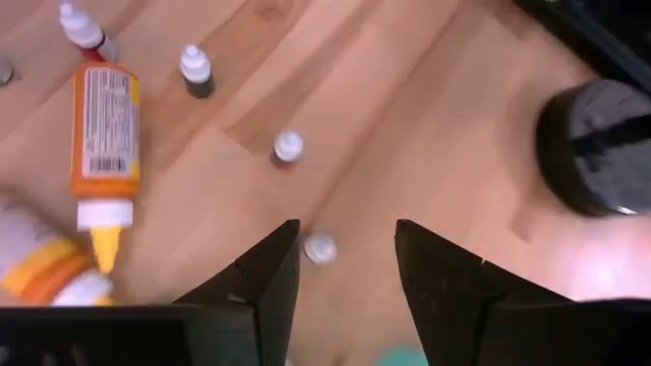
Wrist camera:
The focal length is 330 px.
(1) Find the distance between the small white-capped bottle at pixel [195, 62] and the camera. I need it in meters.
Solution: About 0.198 m
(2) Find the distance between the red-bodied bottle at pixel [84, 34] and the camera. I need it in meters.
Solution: About 0.191 m
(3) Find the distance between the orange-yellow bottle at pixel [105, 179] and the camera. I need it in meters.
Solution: About 0.181 m
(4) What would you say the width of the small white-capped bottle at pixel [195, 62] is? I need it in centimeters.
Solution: About 1.7 cm
